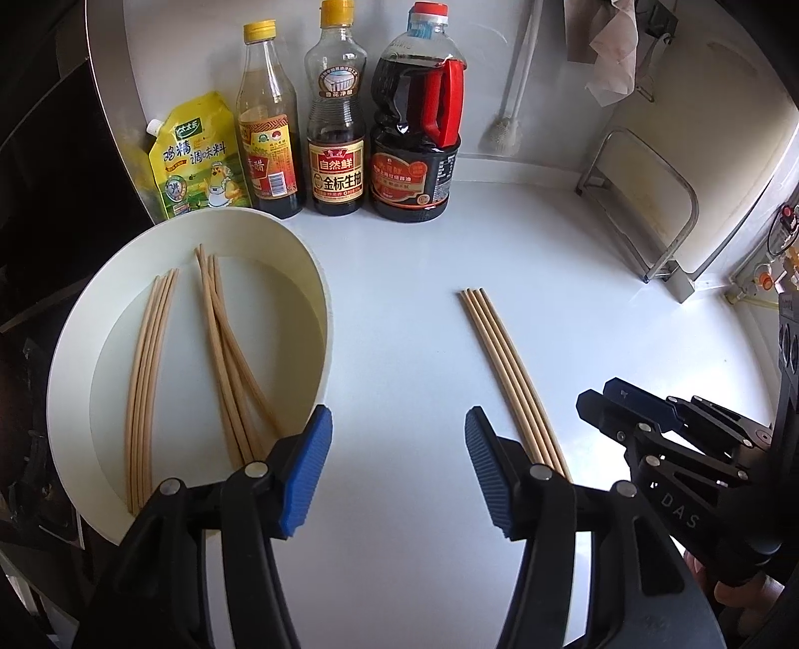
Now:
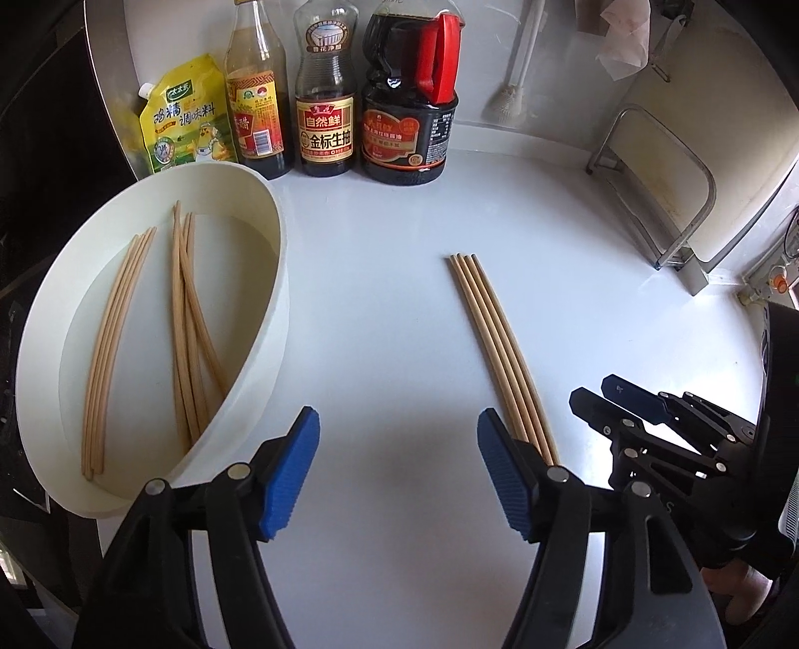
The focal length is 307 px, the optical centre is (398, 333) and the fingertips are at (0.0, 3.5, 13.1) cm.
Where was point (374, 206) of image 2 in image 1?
[385, 243]
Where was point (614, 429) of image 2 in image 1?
[628, 434]
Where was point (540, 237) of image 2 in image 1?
[538, 265]
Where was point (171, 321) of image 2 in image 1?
[212, 361]
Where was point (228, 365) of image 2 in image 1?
[277, 404]
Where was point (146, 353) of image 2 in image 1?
[187, 393]
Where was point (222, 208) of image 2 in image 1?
[246, 251]
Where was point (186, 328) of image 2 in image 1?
[228, 369]
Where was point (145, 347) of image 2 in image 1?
[185, 387]
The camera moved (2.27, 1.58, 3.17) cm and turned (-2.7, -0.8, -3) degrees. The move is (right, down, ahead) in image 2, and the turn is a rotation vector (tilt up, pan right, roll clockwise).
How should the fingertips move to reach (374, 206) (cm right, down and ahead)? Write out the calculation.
Same point in image 1: (385, 243)
Lens distortion: too large to triangulate
Depth ≈ 29.3 cm
Right of the camera ≈ -2.5 cm
Down from the camera ≈ -13.0 cm
Offset = (right, down, depth) - fingertips = (-2.5, -13.0, 29.3) - (0.0, 3.5, 13.1) = (-2.5, -16.5, 16.2) cm
Between the fingers? no
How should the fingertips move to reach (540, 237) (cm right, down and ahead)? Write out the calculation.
Same point in image 1: (538, 265)
Lens distortion: too large to triangulate
Depth ≈ 29.8 cm
Right of the camera ≈ 15.5 cm
Down from the camera ≈ -10.6 cm
Offset = (right, down, depth) - fingertips = (15.5, -10.6, 29.8) - (0.0, 3.5, 13.1) = (15.5, -14.1, 16.7) cm
Between the fingers? no
